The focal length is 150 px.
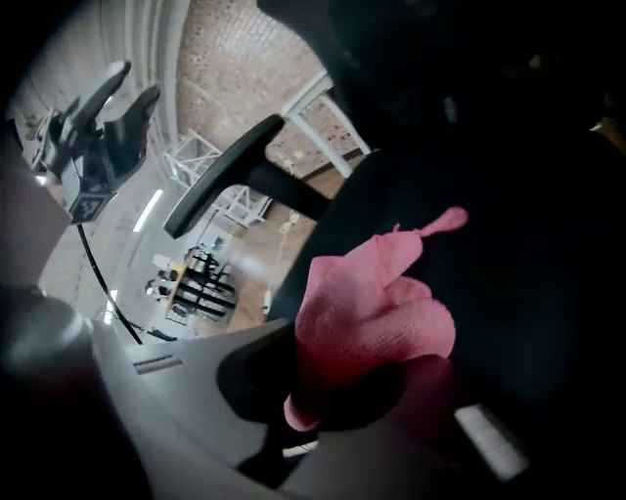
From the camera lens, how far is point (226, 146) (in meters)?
1.836

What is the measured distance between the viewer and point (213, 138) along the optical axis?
1716mm

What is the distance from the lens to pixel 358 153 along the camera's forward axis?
1341 millimetres

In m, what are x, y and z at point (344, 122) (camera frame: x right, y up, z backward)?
(0.273, 1.067, -1.051)

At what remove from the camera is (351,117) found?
248 millimetres

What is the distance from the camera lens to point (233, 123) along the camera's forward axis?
1.416 metres

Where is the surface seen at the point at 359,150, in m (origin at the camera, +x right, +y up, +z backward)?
(0.465, 0.952, -1.307)

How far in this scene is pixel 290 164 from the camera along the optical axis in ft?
6.111

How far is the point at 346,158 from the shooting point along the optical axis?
145.3 centimetres

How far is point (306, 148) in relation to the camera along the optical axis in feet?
5.030

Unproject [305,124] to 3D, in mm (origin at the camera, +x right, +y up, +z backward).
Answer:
(-47, 730, -746)

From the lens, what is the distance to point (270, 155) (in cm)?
182.1
